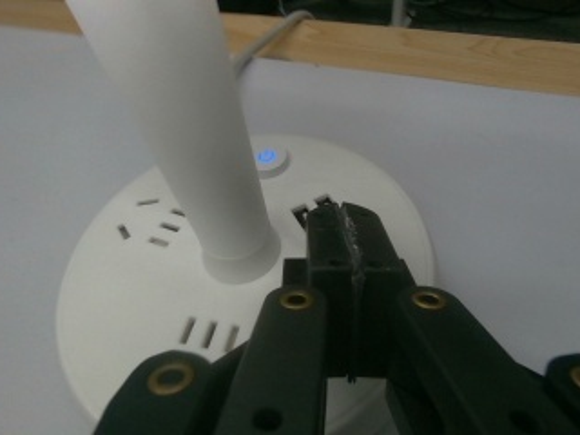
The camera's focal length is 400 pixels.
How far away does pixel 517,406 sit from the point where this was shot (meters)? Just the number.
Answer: 0.047
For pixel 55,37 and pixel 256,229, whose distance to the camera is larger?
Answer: pixel 55,37
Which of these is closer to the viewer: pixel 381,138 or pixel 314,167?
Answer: pixel 314,167
